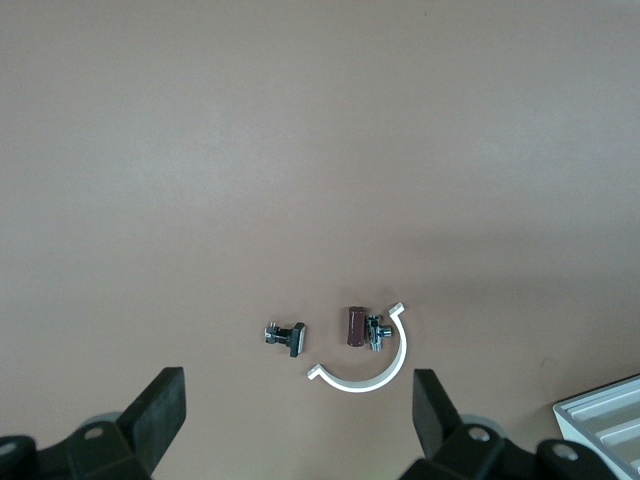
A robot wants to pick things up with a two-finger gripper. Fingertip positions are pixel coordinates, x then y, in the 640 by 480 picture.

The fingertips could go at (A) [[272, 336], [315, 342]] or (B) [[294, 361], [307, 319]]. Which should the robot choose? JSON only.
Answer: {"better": "B", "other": "finger_hits_object"}

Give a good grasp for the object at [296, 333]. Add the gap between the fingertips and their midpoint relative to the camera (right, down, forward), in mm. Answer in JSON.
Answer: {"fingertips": [[291, 359], [296, 318]], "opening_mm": 74, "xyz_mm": [-50, 161, 657]}

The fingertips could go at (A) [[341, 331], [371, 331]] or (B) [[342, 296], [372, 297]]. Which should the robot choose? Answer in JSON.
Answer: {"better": "A", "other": "misses"}

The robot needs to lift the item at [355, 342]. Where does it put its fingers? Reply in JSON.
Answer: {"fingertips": [[342, 325], [371, 325]]}

